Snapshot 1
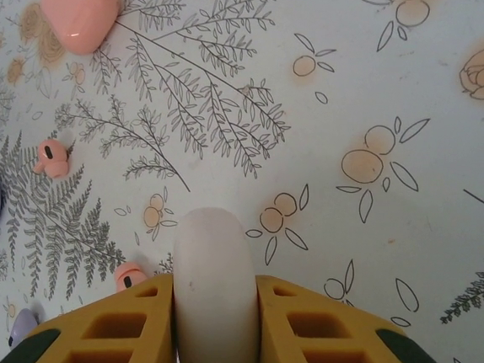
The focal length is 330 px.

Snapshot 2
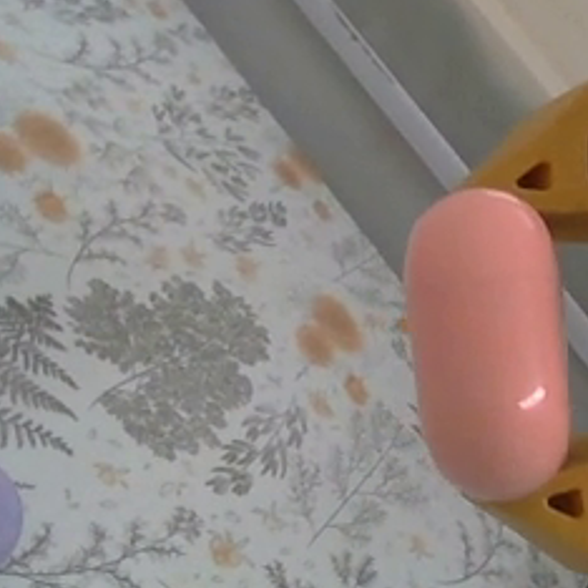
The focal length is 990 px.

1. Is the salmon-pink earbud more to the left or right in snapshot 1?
Left.
